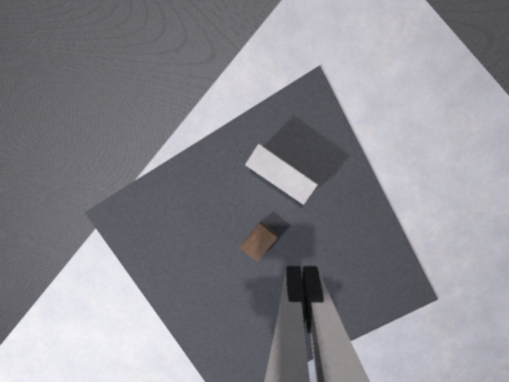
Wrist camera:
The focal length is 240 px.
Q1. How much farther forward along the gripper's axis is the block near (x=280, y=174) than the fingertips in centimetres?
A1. 20.5 cm

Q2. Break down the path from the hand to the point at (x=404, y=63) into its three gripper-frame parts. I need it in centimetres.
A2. right by 16.0 cm, up by 14.8 cm and forward by 28.7 cm

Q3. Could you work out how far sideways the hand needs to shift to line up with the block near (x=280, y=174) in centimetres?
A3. left by 1.3 cm

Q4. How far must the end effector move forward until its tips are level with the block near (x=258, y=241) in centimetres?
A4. 21.1 cm

